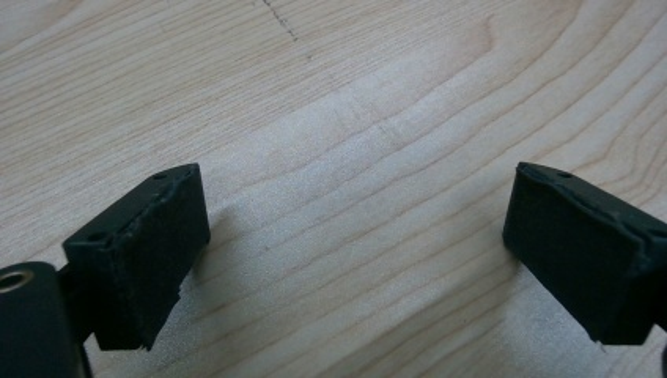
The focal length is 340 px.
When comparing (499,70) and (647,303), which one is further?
(499,70)

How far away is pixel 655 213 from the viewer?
0.330 feet

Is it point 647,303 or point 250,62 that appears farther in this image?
point 250,62

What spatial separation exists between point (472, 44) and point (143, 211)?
0.402 ft

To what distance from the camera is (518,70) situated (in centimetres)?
12.2

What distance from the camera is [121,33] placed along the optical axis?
126mm

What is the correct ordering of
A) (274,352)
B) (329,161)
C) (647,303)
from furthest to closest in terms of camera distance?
(329,161), (274,352), (647,303)

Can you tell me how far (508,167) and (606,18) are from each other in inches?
3.34

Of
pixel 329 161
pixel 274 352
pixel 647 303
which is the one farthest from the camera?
pixel 329 161

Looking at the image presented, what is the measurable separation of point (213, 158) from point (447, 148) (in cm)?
7.4

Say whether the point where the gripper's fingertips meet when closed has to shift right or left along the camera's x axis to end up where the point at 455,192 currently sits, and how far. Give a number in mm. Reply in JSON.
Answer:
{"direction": "right", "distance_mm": 26}

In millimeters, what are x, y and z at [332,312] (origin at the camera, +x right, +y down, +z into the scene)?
(0, 32, 88)

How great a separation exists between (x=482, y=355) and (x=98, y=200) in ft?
0.375

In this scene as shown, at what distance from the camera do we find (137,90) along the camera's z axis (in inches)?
4.56

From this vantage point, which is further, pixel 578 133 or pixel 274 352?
pixel 578 133

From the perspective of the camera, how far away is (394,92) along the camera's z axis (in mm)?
117

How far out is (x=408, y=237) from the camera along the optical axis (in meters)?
0.097

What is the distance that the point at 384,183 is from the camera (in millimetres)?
103

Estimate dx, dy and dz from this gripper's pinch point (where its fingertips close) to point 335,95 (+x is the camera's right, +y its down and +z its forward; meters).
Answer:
(-0.009, -0.038, 0.004)

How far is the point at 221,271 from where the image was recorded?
9.2 cm

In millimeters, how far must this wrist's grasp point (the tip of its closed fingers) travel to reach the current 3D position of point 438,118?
39

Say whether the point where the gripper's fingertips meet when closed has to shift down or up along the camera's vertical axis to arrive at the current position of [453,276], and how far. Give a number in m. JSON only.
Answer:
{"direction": "down", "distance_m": 0.017}

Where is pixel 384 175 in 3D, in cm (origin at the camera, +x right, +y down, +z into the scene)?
(1.6, -0.4, 10.4)

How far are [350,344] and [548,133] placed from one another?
0.092 m

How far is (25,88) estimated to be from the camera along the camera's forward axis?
0.379ft

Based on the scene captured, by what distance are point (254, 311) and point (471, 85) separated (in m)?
0.101

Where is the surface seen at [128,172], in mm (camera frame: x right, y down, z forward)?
(-62, -5, 104)
